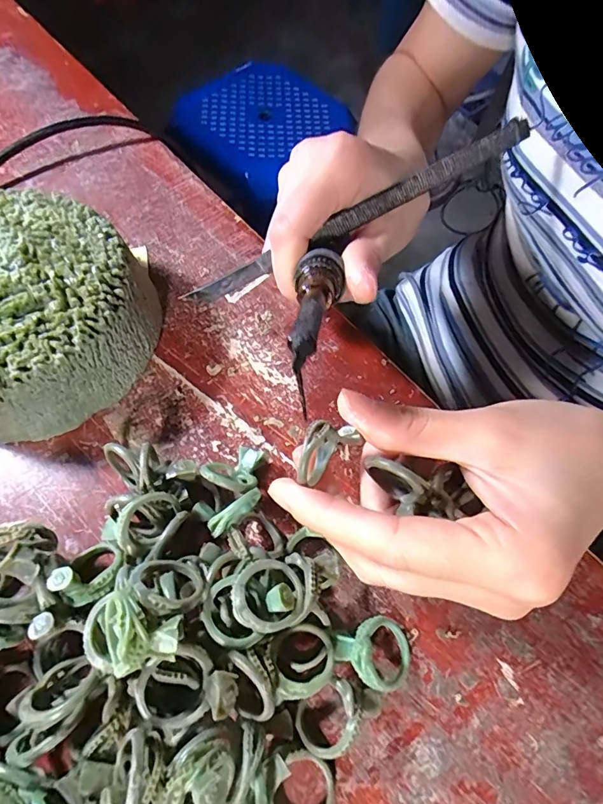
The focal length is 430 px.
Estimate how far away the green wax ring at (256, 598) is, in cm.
14.8
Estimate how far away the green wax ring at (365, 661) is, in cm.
15.6
